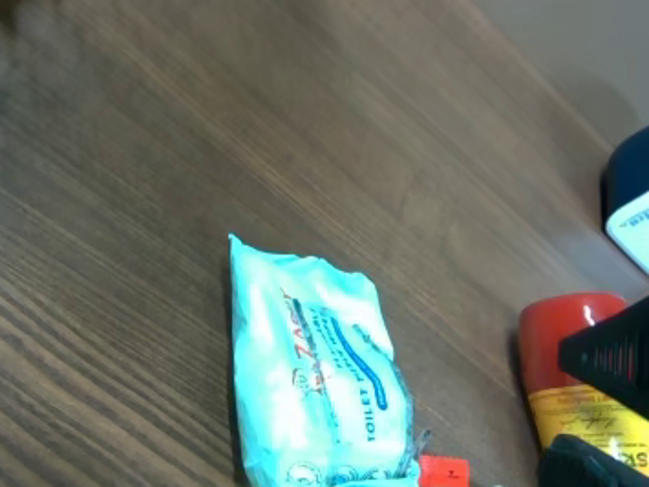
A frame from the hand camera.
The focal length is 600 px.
[request] If I'm looking through this camera, how far away is the surface at (143,158)?
A. 14 centimetres
B. 25 centimetres
[reply] B. 25 centimetres
[request] checking depth order, the surface at (558,119) or the surface at (63,409) nearer the camera?
A. the surface at (558,119)
B. the surface at (63,409)
[reply] B. the surface at (63,409)
[request] Quick one: depth of the surface at (61,383)?
A. 78 centimetres
B. 19 centimetres
C. 159 centimetres
D. 38 centimetres
[reply] B. 19 centimetres
[request] Distance from camera: which is greater, the surface at (95,315) or the surface at (609,55)?
A. the surface at (609,55)
B. the surface at (95,315)
[reply] A. the surface at (609,55)
[request] Please tell me the depth of the surface at (156,306) as seen from the camera.
A. 6 centimetres
B. 22 centimetres
C. 15 centimetres
D. 10 centimetres
[reply] B. 22 centimetres
[request] Between the surface at (558,119) and the surface at (95,315), how far is it?
A. 51 centimetres
B. 87 centimetres
C. 30 centimetres
D. 149 centimetres
[reply] A. 51 centimetres
[request] distance the surface at (609,55) and the surface at (143,158)
A. 106 centimetres
B. 51 centimetres
C. 25 centimetres
D. 219 centimetres
[reply] B. 51 centimetres
